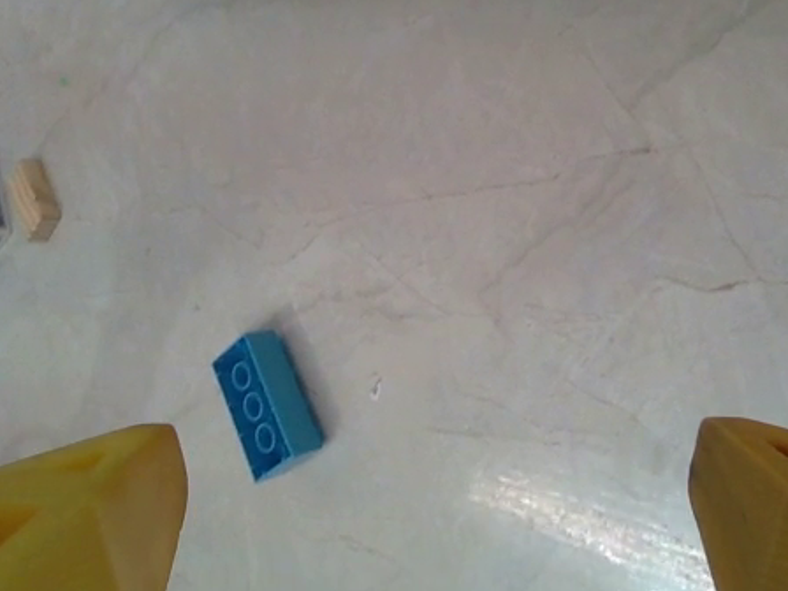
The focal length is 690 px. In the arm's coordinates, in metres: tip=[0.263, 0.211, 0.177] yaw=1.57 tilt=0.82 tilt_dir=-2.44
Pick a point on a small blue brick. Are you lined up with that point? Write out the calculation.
Small blue brick: pixel (269, 408)
Spot straight below the gripper: (723, 358)
Offset right in the picture ≈ -0.199 m
Offset up in the picture ≈ -0.029 m
Picture right, in the arm's axes = (cos(yaw), sin(yaw)) = (cos(1.57), sin(1.57)) = (0.001, 1.000)
Picture up, in the arm's axes = (-sin(yaw), cos(yaw)) = (-1.000, 0.001)
Move = offset right · picture right + offset up · picture up = -0.199 · (0.001, 1.000) + (-0.029) · (-1.000, 0.001) = (0.029, -0.199) m
Goal = tip + move = (0.263, 0.211) + (0.029, -0.199) = (0.292, 0.012) m
Distance to move = √(0.029² + (-0.199)²) = 0.201 m
Lined up (within 0.02 m)? 0.201 ≥ 0.02, so no
